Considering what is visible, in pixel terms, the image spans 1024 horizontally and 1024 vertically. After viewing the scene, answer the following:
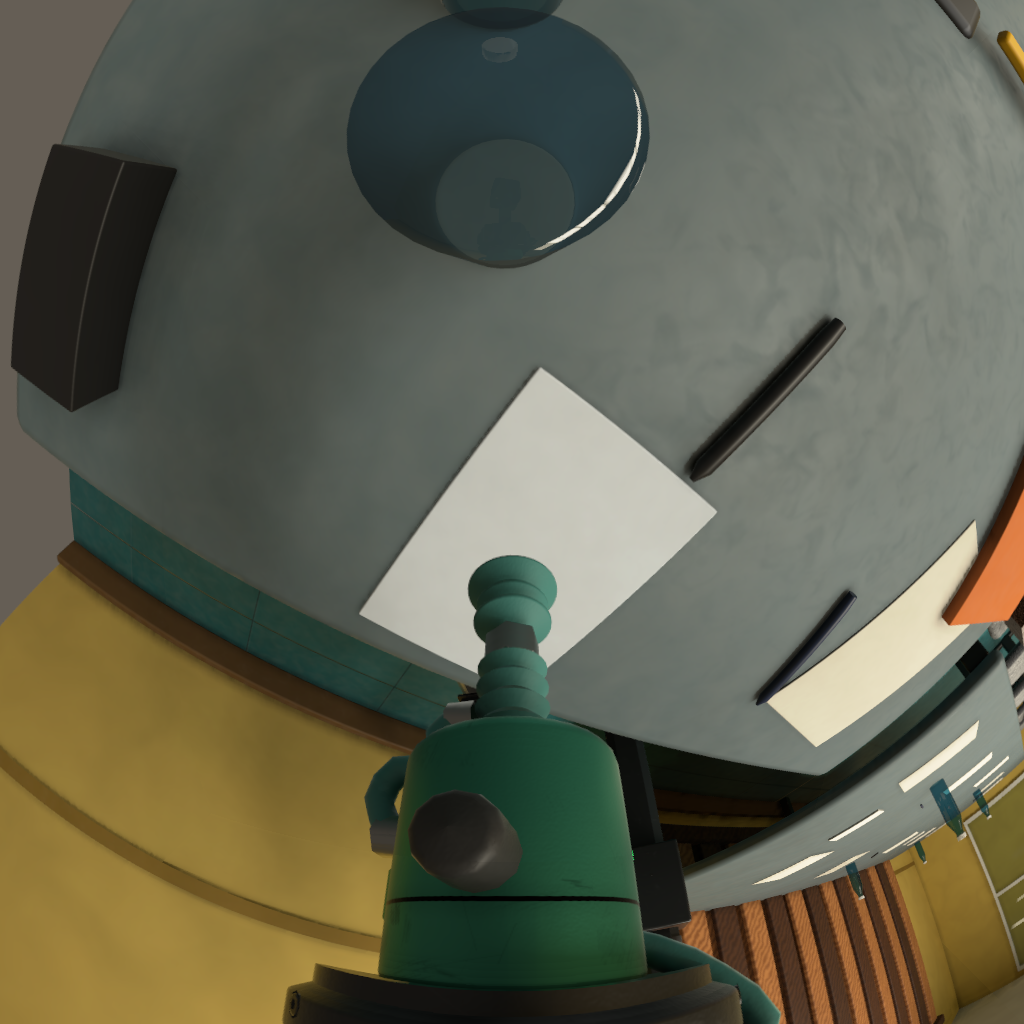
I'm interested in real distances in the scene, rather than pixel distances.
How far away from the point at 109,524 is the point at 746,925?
10.583 feet

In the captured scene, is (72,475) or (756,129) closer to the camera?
(756,129)

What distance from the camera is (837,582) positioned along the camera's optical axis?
30.9cm

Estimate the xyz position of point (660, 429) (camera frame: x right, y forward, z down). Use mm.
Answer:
(86, 247, -48)

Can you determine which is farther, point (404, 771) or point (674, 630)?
point (674, 630)

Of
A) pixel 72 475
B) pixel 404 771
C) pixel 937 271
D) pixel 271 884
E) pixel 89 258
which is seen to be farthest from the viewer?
pixel 72 475

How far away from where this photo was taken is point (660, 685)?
363 mm

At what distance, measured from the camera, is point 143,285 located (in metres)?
0.19

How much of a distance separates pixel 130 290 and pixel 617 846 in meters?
0.35

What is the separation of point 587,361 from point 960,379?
1.041 feet

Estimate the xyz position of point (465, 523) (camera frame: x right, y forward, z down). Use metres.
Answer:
(-0.029, 0.275, 0.007)

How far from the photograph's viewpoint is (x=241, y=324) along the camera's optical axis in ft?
0.69

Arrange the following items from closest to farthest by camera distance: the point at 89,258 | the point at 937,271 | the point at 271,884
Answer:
the point at 89,258 → the point at 937,271 → the point at 271,884

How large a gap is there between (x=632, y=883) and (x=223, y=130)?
345mm

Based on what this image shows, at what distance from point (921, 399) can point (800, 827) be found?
1.00 metres

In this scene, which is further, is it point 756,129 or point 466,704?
point 756,129

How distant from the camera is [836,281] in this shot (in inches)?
7.65

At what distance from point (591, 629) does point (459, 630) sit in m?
0.10

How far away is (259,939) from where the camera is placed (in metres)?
0.69

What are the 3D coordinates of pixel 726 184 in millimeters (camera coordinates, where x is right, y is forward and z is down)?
(115, 174, -175)

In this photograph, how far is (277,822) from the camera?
3.378ft

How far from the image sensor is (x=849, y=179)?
159mm

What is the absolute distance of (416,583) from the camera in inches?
11.79
